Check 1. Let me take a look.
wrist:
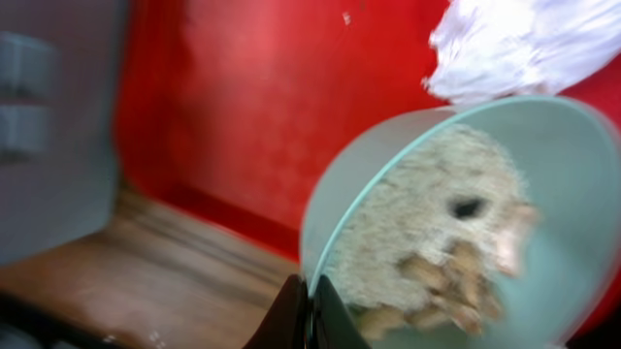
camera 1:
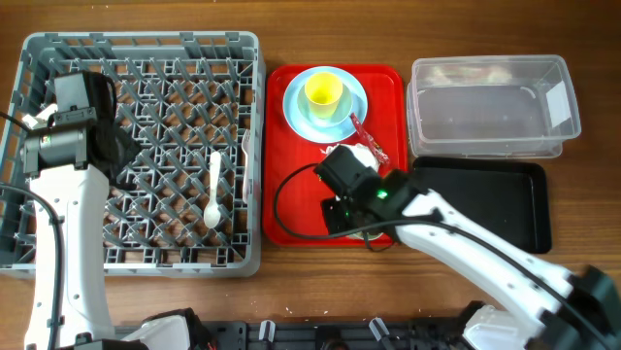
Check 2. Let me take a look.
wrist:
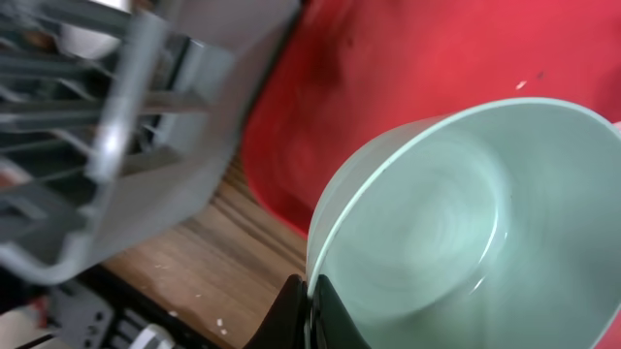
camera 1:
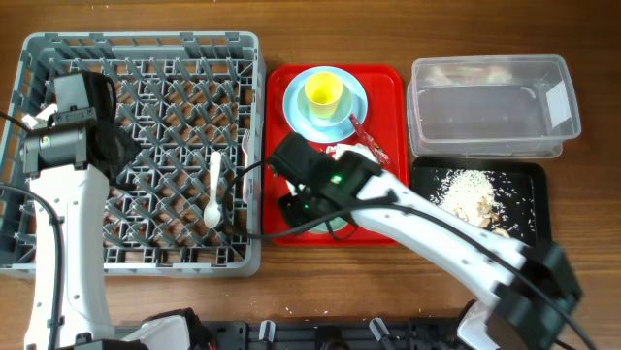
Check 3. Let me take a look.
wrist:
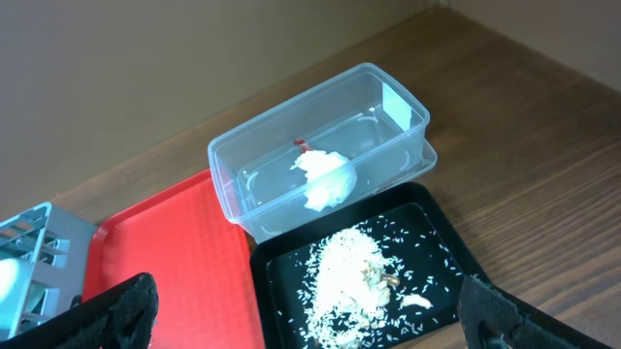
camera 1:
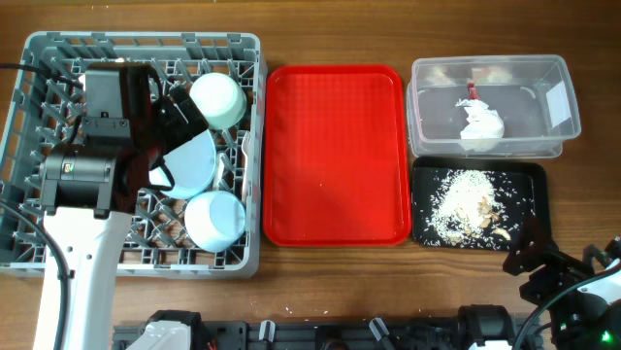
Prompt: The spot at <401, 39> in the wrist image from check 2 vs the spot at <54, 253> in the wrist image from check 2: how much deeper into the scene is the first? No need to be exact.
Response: 42mm.

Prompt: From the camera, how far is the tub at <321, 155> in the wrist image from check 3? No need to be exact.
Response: 521mm.

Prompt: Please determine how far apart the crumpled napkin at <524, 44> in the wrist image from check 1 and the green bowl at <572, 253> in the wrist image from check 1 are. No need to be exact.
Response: 91mm.

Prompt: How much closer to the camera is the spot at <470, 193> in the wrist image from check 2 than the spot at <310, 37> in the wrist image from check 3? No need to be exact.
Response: 581mm.

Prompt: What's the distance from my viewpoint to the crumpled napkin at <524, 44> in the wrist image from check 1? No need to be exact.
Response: 139mm.

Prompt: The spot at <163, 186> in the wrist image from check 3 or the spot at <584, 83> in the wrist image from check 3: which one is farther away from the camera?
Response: The spot at <163, 186> in the wrist image from check 3.

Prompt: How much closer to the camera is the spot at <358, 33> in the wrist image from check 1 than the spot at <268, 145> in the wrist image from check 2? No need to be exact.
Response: 34mm.

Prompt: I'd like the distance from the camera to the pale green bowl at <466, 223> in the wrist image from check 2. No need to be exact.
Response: 139mm.

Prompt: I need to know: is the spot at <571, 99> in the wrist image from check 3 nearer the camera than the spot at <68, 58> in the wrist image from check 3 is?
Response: Yes.

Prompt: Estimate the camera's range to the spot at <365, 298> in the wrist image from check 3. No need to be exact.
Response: 404mm.

